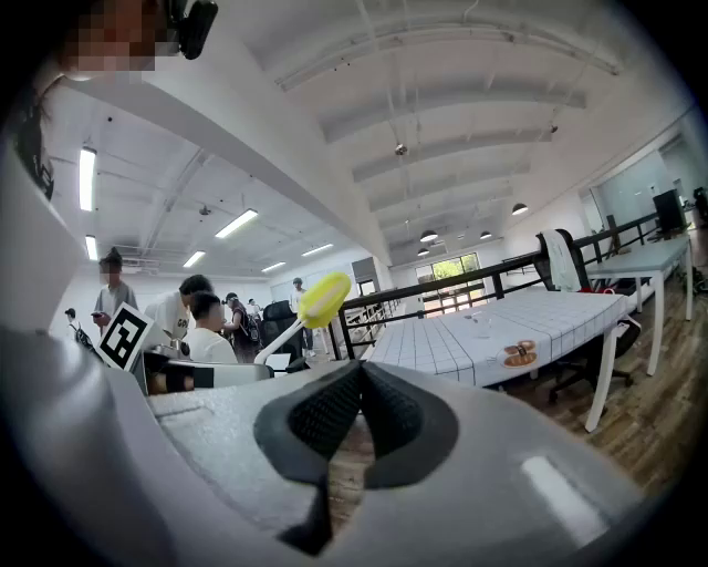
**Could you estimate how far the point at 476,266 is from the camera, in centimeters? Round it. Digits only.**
563

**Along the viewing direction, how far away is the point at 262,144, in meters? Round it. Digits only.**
1.02

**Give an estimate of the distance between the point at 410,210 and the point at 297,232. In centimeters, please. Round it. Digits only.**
358

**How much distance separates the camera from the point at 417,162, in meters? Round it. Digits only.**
3.16

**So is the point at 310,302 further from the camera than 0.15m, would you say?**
yes

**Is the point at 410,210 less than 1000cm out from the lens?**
yes

